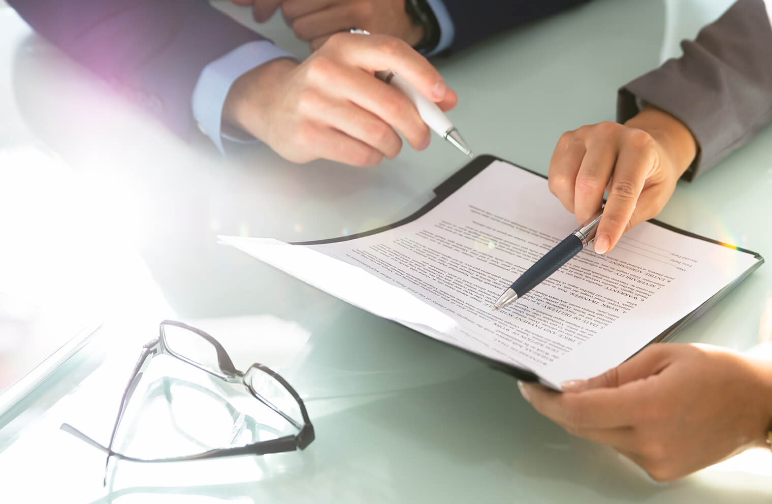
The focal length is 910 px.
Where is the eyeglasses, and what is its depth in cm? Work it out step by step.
Location: (223, 371)
Edge pixels: (63, 424), (304, 408)
Size in pixels = √((304 − 63)² + (424 − 408)²) = 242 px
Actual size ≈ 13.7 cm
Distance from the camera = focal length × actual size ÷ size in pixels = 910 × 13.7 ÷ 242 = 51.5 cm
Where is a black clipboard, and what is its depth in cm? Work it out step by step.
Location: (476, 169)
Edge pixels: (295, 243), (719, 297)
Size in pixels = √((719 − 295)² + (297 − 243)²) = 427 px
Actual size ≈ 29.8 cm
Distance from the camera = focal length × actual size ÷ size in pixels = 910 × 29.8 ÷ 427 = 63.5 cm
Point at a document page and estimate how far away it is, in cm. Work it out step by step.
Location: (493, 254)
Edge pixels: (223, 239), (748, 269)
Size in pixels = √((748 − 223)² + (269 − 239)²) = 526 px
Actual size ≈ 31.3 cm
Distance from the camera = focal length × actual size ÷ size in pixels = 910 × 31.3 ÷ 526 = 54.2 cm
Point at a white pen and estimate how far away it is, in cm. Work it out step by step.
Location: (423, 106)
Edge pixels: (349, 31), (472, 156)
Size in pixels = √((472 − 349)² + (156 − 31)²) = 175 px
Actual size ≈ 12.1 cm
Distance from the camera = focal length × actual size ÷ size in pixels = 910 × 12.1 ÷ 175 = 62.9 cm
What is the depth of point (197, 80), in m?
0.727
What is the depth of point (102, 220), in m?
0.659
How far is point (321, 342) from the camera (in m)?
0.553
